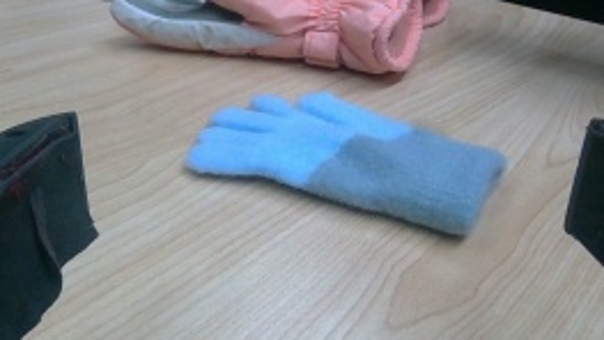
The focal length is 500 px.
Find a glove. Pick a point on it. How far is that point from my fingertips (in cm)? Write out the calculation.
Where the fingertips would meet: at (322, 150), depth ≈ 11.4 cm
Glove: at (352, 157), depth ≈ 21.4 cm
Forward = object depth - fingertip depth = 21.4 - 11.4 = 10.0 cm
Right of the fingertips ≈ 2.1 cm
Down from the fingertips ≈ 0.9 cm
Total distance = √(forward² + right² + down²) = √(10.0² + 2.1² + 0.9²) = 10.3 cm
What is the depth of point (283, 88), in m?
0.300
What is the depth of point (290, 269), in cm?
17.6
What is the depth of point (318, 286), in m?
0.170
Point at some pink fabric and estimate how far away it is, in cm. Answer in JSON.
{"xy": [352, 28], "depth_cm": 29.5}
